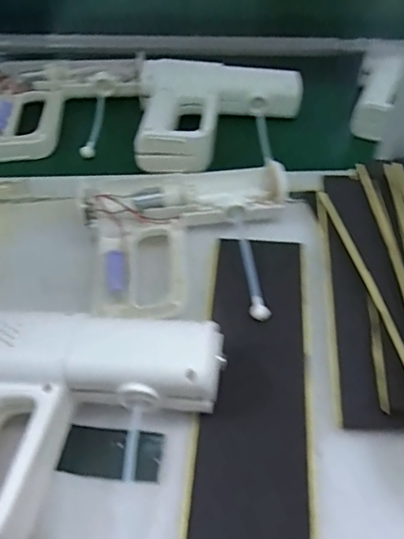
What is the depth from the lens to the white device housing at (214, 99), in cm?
65.2
